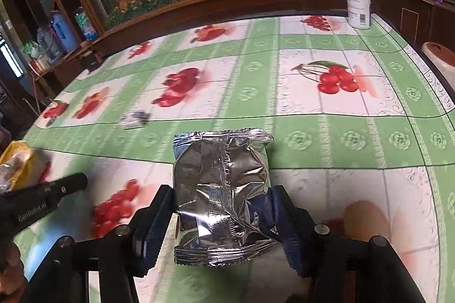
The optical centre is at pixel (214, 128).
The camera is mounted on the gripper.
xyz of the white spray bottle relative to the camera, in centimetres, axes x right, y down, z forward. 23.6, -21.9, 24.6
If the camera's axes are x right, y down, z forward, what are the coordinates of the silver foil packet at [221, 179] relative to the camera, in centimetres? 0.1, 2.4, 11.2
